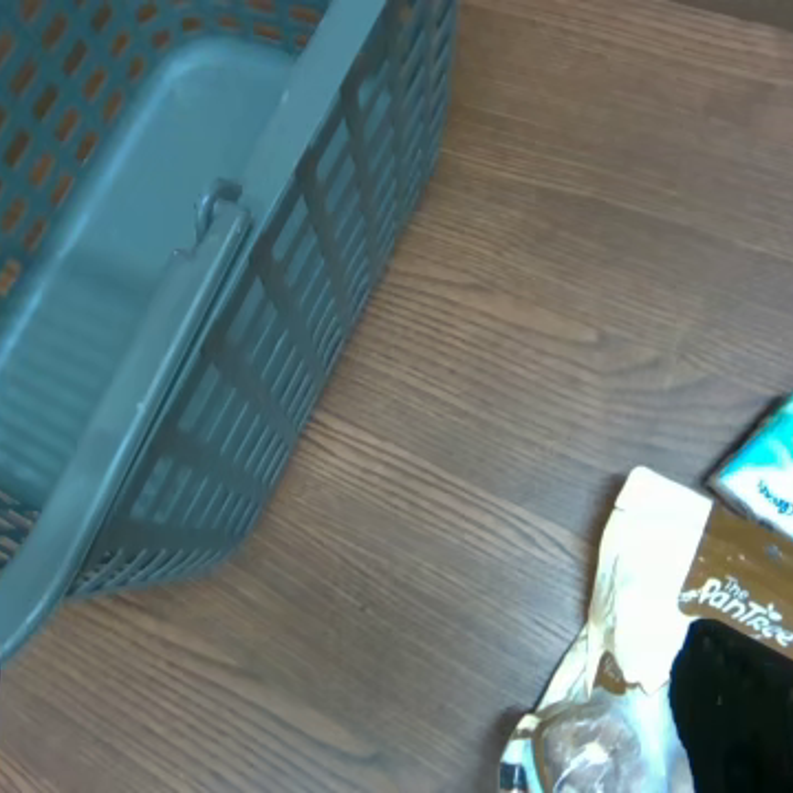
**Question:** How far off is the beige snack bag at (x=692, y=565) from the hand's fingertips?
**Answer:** 0.326 m

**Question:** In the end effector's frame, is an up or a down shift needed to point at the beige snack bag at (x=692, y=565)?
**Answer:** down

